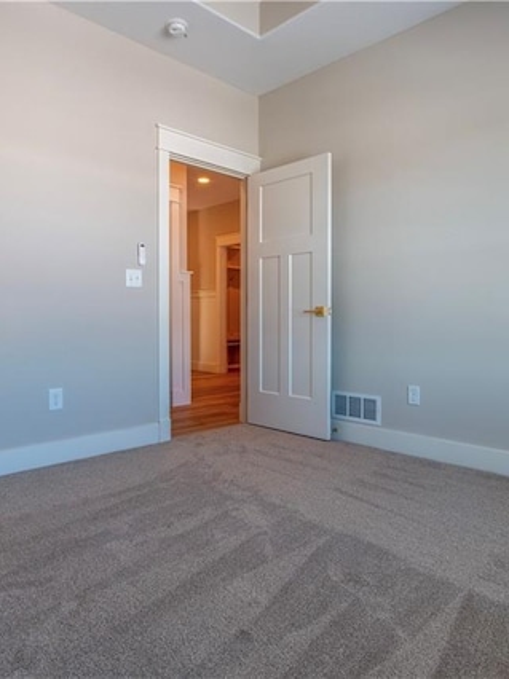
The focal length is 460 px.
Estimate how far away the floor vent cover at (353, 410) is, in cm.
319.3
